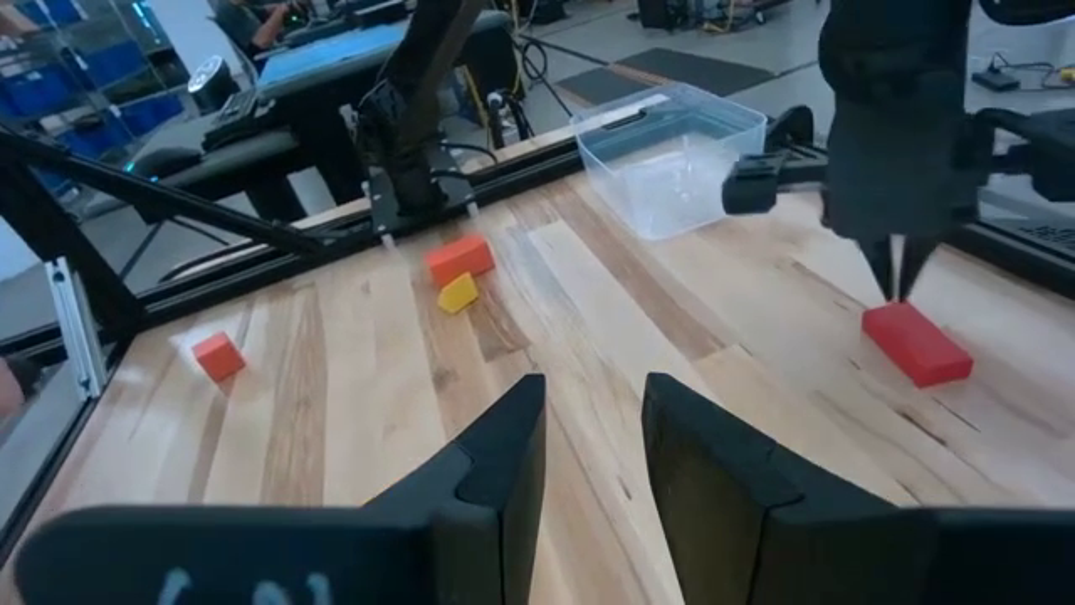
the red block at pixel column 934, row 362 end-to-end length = 2.4 inches
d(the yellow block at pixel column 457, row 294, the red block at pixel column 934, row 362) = 14.1 inches
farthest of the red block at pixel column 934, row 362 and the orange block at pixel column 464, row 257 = the orange block
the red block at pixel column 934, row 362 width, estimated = 1.3 inches
